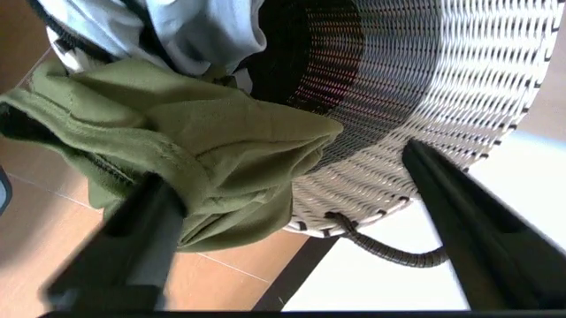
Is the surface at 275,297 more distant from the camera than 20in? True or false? true
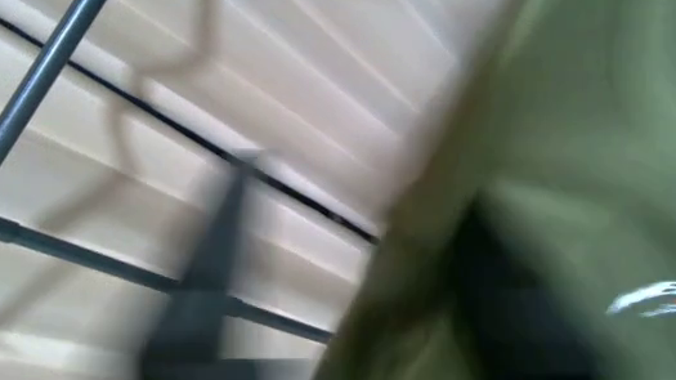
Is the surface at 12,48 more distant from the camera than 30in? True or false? false
